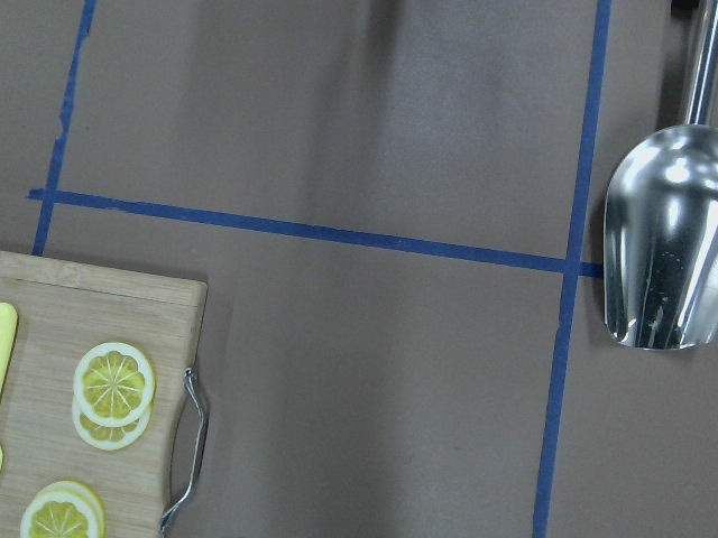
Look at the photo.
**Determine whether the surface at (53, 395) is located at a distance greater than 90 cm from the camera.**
no

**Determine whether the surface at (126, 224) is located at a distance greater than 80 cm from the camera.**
no

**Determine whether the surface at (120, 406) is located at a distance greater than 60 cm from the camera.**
no

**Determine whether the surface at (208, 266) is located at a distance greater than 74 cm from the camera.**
no

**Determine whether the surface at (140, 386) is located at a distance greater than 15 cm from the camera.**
yes

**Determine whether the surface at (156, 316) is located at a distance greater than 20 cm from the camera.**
yes

